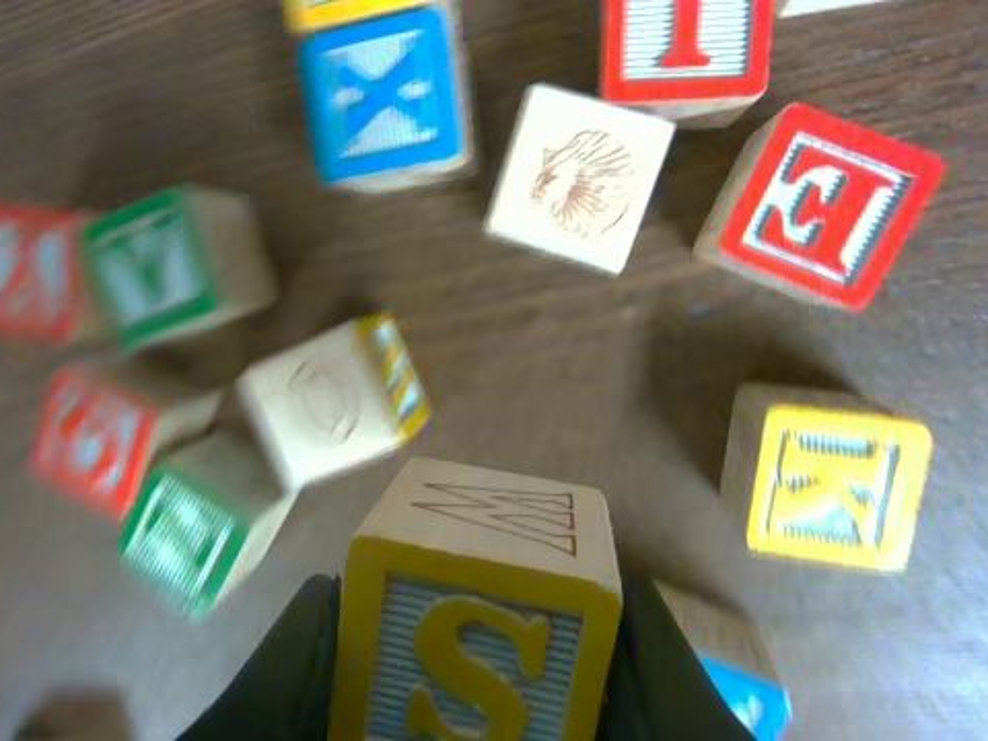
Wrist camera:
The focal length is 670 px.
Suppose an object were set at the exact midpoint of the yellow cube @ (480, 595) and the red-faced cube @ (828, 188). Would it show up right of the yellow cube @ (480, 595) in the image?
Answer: Yes.
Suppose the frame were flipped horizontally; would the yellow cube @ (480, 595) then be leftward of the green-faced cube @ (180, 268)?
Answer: Yes.
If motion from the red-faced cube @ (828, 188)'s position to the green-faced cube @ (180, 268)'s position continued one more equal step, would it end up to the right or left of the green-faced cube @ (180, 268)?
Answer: Left.
